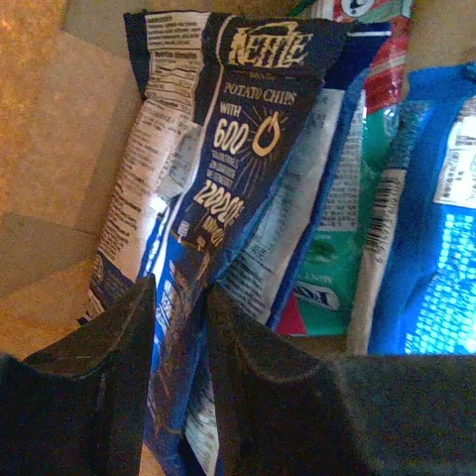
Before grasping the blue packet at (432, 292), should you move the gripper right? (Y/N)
Y.
